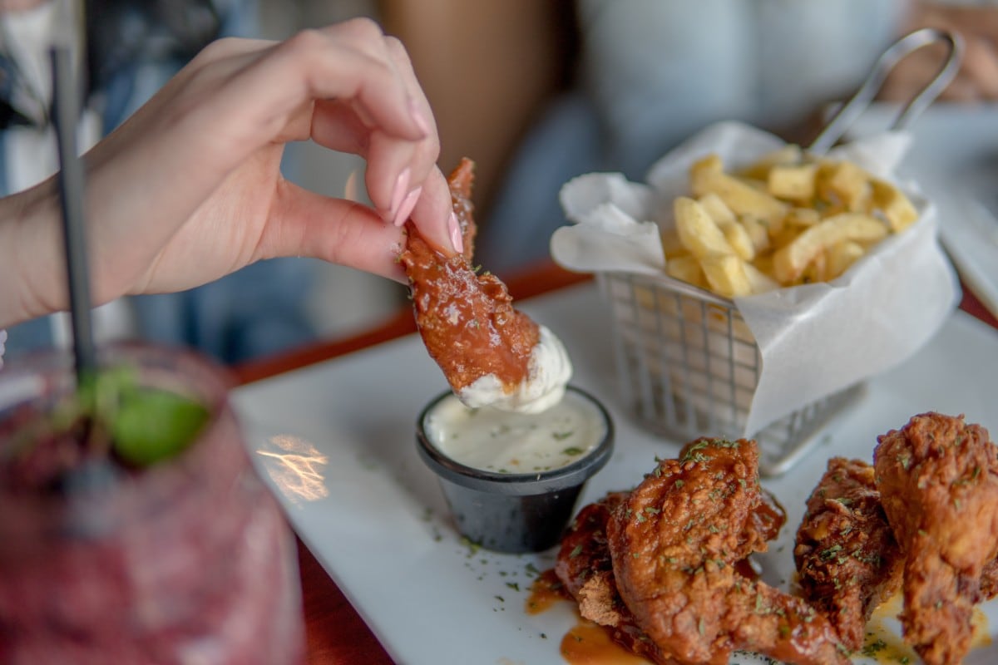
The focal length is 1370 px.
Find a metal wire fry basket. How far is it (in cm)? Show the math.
Pixel: (710, 331)
Endpoints: (657, 430), (932, 29)
Size in pixels = √((932 - 657)² + (430 - 29)²) = 486 px
True size ≈ 19.6 cm
Distance = focal length × true size / size in pixels = 1370 × 19.6 / 486 = 55.3 cm
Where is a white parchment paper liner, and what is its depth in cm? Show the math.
Pixel: (784, 317)
Endpoints: (563, 191), (937, 329)
Size in pixels = √((937 - 563)² + (329 - 191)²) = 399 px
True size ≈ 15.7 cm
Distance = focal length × true size / size in pixels = 1370 × 15.7 / 399 = 53.9 cm
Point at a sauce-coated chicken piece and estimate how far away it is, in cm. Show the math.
Pixel: (465, 305)
Endpoints: (451, 174), (503, 383)
Size in pixels = √((503 - 451)² + (383 - 174)²) = 215 px
True size ≈ 7.4 cm
Distance = focal length × true size / size in pixels = 1370 × 7.4 / 215 = 47.2 cm
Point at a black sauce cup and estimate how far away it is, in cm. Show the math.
Pixel: (512, 494)
Endpoints: (444, 494), (584, 485)
Size in pixels = √((584 - 444)² + (494 - 485)²) = 140 px
True size ≈ 5.0 cm
Distance = focal length × true size / size in pixels = 1370 × 5.0 / 140 = 48.9 cm
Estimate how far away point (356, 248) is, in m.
0.489
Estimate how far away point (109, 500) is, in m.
0.308
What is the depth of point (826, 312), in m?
0.508
